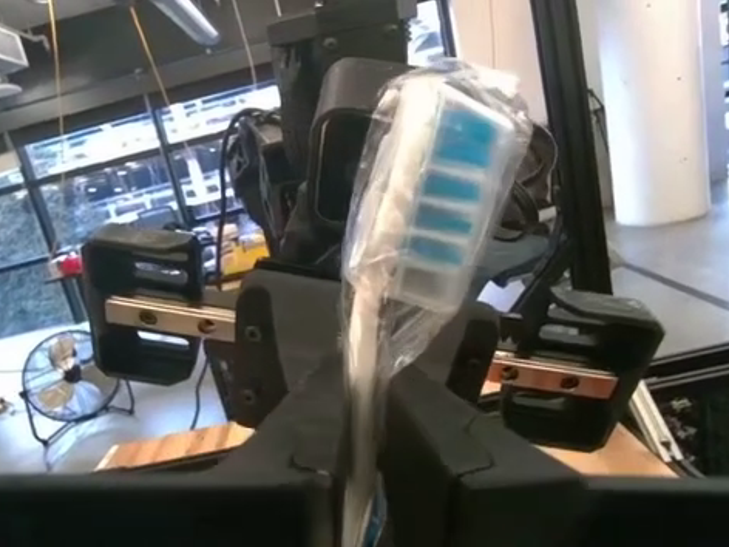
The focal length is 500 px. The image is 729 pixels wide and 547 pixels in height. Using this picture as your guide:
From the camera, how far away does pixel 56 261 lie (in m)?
4.131

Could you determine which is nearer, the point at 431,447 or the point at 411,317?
the point at 431,447

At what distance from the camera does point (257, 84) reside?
4.262 meters

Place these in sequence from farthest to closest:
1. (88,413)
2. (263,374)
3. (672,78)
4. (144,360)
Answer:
1. (672,78)
2. (88,413)
3. (144,360)
4. (263,374)

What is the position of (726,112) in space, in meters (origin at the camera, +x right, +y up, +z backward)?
(3.063, 1.373, -4.521)

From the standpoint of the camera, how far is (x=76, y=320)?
4450 mm

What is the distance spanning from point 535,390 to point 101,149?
481.4 centimetres

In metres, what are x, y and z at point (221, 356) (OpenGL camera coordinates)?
(-0.052, -0.030, -0.177)

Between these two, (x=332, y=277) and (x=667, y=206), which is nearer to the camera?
(x=332, y=277)

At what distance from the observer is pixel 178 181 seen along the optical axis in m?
4.327

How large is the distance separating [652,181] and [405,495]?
503.4 cm

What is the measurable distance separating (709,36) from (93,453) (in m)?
5.515

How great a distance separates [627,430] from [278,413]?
66.7cm

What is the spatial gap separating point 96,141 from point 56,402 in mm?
2370

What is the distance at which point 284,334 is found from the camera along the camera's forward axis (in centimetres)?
15.1

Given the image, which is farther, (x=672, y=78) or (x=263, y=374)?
(x=672, y=78)

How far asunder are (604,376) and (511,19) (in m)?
4.896

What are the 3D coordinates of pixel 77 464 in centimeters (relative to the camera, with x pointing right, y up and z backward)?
(-154.5, -102.9, -254.0)

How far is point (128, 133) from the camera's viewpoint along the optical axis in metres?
4.210

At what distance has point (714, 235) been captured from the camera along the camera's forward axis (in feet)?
13.258

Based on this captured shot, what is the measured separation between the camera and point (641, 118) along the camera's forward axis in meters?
4.328

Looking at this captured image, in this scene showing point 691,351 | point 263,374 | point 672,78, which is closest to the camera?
point 263,374

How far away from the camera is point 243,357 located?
0.155 metres
